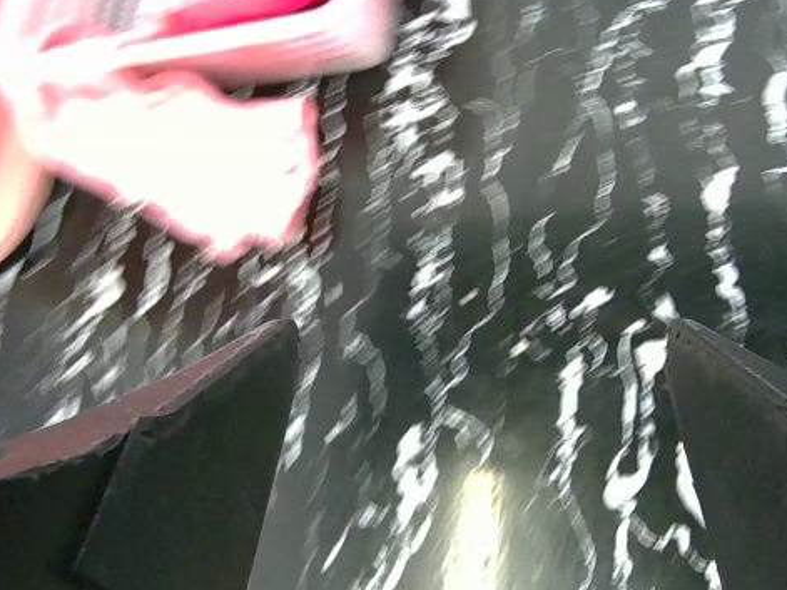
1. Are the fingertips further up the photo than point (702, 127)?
no
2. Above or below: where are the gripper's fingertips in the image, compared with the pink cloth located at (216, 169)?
below
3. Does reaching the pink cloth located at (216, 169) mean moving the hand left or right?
left
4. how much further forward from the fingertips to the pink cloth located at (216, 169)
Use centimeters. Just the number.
26.7
